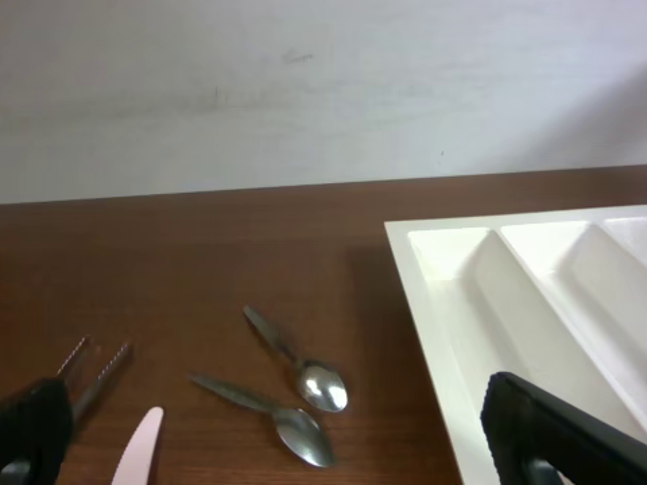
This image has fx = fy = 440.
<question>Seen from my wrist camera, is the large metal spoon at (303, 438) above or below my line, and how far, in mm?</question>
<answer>In the gripper's own frame, the large metal spoon at (303, 438)'s up/down displacement from the approach line is 153 mm down.</answer>
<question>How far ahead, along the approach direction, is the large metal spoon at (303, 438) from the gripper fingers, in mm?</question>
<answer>The fingertips would draw even with the large metal spoon at (303, 438) after a forward move of 117 mm.</answer>
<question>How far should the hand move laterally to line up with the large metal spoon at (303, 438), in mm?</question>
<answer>In the left-right direction, the large metal spoon at (303, 438) is displaced from the claw by 15 mm to the right.</answer>
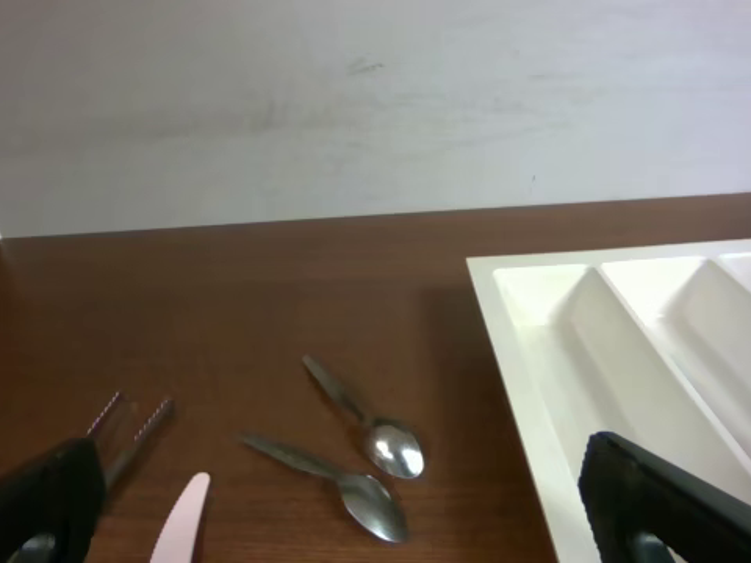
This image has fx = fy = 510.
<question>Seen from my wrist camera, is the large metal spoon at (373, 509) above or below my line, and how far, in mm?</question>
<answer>In the gripper's own frame, the large metal spoon at (373, 509)'s up/down displacement from the approach line is 153 mm down.</answer>
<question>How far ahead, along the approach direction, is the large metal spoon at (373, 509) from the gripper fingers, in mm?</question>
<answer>The fingertips would draw even with the large metal spoon at (373, 509) after a forward move of 117 mm.</answer>
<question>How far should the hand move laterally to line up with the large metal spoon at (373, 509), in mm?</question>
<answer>In the left-right direction, the large metal spoon at (373, 509) is displaced from the claw by 15 mm to the right.</answer>
